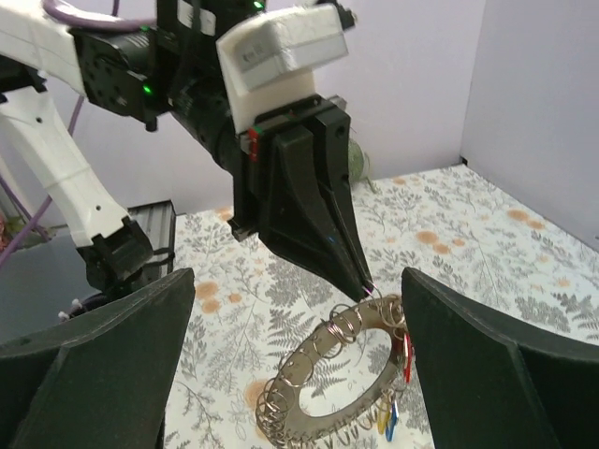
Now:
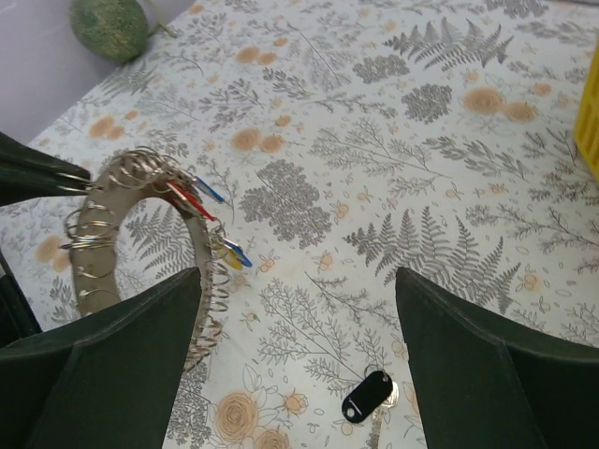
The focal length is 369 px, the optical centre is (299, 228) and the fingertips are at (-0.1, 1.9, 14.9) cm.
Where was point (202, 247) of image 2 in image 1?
[376, 389]
